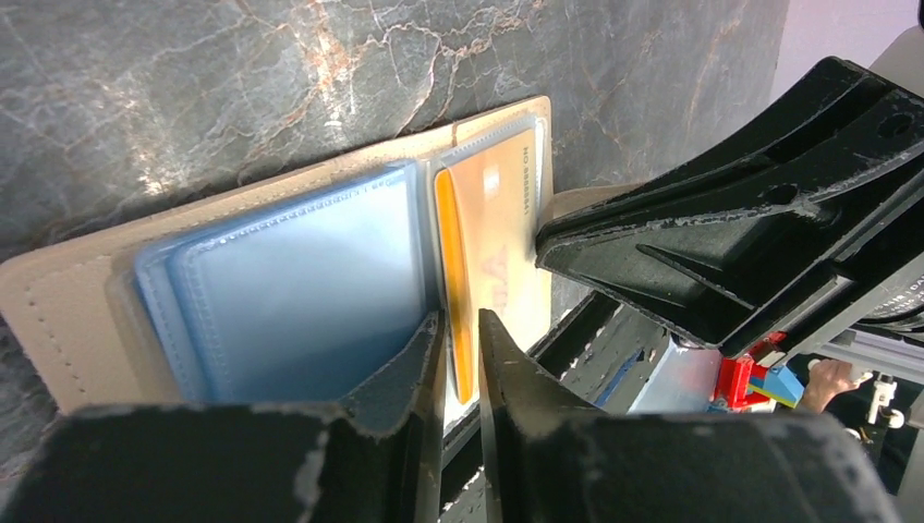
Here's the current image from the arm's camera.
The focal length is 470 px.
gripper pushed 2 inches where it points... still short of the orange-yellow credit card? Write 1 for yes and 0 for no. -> 0
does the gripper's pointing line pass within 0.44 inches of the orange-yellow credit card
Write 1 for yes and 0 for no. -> 0
